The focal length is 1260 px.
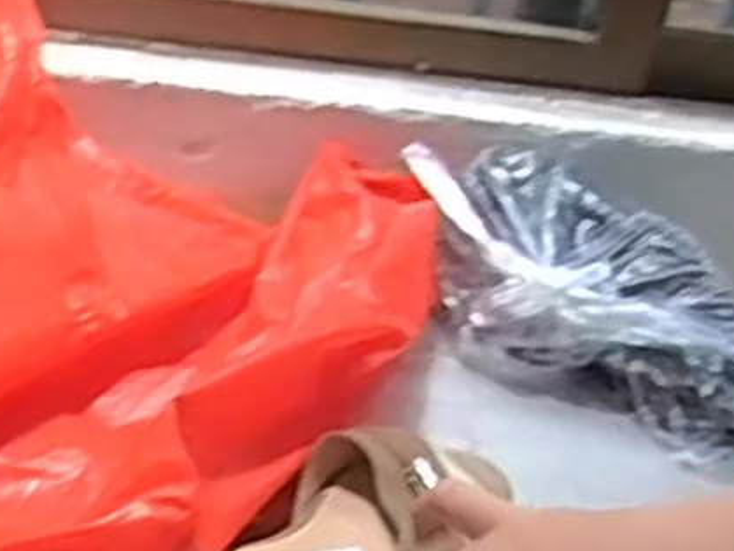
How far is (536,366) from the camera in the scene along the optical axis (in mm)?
830

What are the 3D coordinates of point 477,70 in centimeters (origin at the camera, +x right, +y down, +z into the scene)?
(8.0, -15.3, 98.7)

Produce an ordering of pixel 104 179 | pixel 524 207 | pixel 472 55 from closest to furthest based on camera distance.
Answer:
1. pixel 104 179
2. pixel 524 207
3. pixel 472 55

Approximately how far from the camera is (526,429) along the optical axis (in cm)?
81.7

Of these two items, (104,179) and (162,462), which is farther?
(104,179)

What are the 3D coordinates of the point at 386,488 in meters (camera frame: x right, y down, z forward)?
(0.009, 0.111, 0.658)

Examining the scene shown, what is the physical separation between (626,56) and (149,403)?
0.500 metres

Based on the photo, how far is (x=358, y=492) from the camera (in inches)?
25.96

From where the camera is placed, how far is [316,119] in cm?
91.1

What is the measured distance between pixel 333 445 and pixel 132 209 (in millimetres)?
228

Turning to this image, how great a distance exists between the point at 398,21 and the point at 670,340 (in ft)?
1.087

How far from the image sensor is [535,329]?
2.715 feet

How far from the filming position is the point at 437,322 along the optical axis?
855 mm

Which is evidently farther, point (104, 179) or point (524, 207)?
point (524, 207)

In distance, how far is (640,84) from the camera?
3.273ft

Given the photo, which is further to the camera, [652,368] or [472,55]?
[472,55]

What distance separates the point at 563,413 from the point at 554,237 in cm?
12.2

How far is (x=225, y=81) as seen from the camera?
0.918m

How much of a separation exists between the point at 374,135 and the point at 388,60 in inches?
3.71

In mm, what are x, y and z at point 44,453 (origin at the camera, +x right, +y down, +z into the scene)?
(-163, 91, 623)

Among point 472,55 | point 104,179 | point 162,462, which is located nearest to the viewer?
point 162,462

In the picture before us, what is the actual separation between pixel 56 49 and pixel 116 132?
0.075 metres

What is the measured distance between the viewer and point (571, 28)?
0.982 meters
